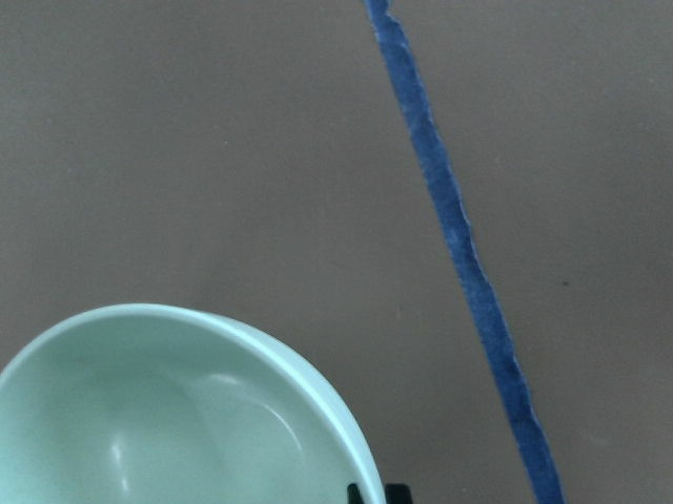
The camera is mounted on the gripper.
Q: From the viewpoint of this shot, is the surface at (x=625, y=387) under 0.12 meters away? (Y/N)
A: N.
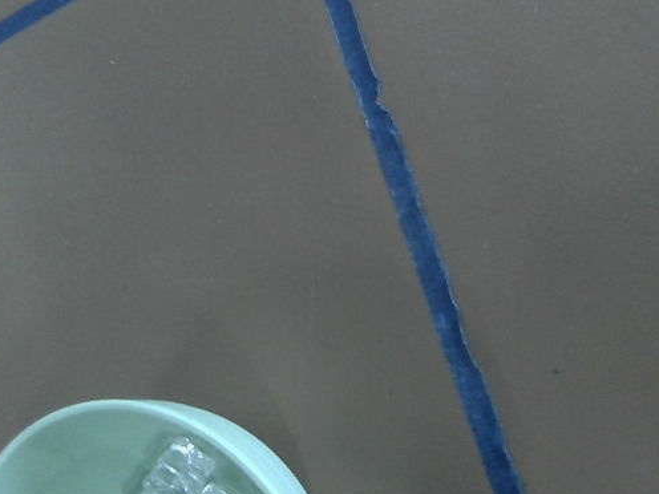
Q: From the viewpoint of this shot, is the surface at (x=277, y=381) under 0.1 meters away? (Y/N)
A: N.
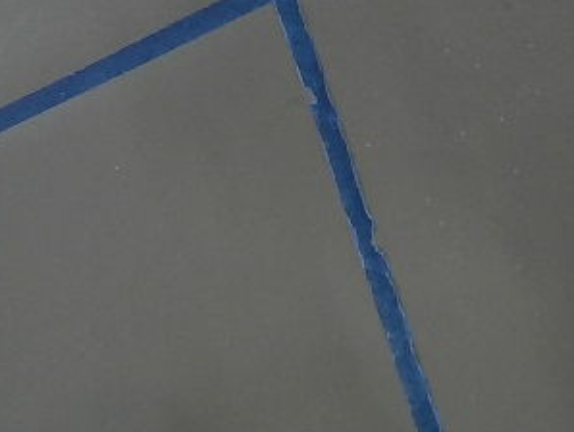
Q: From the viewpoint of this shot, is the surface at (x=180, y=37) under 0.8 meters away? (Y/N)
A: Y.
